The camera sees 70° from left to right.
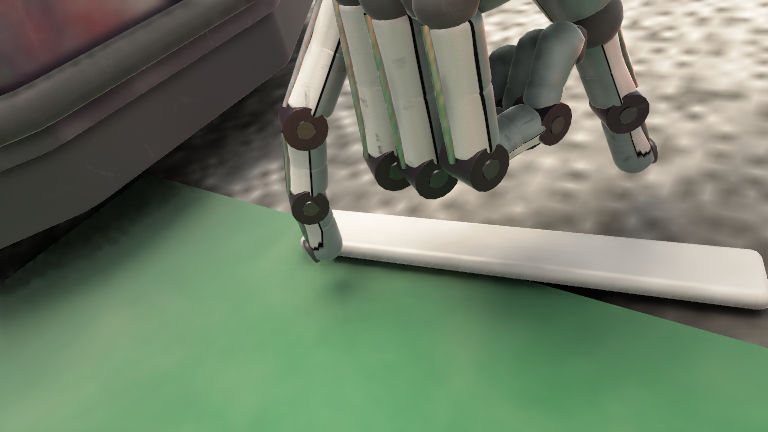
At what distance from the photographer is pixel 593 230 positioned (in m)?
0.233

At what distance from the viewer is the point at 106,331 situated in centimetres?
24.1

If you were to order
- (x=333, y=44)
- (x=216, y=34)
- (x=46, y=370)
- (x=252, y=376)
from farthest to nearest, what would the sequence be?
(x=216, y=34) → (x=46, y=370) → (x=252, y=376) → (x=333, y=44)

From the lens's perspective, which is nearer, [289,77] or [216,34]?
[216,34]

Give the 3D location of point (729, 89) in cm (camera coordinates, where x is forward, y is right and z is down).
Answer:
(29.0, 18.2, -6.7)

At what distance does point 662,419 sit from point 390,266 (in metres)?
0.114

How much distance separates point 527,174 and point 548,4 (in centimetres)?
10.3

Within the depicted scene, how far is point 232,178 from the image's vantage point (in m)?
0.326

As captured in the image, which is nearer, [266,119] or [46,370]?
[46,370]

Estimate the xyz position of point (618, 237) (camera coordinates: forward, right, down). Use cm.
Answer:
(21.5, 9.2, 0.8)

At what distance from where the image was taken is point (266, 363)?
20.9 cm

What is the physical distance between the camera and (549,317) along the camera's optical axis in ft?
0.649

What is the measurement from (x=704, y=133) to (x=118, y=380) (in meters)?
0.285

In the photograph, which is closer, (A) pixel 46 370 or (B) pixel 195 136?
(A) pixel 46 370

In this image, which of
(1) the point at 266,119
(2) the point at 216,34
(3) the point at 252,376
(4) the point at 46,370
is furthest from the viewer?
(1) the point at 266,119

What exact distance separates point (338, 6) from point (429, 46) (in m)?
0.043

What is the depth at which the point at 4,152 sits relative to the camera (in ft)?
0.758

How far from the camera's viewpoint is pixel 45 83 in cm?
22.1

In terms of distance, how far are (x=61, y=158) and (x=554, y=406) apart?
229 mm

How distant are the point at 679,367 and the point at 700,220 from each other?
0.256ft

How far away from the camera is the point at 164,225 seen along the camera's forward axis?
0.294 metres

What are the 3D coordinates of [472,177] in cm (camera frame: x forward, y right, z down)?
(14.4, 2.3, -1.0)

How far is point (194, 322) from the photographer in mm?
233
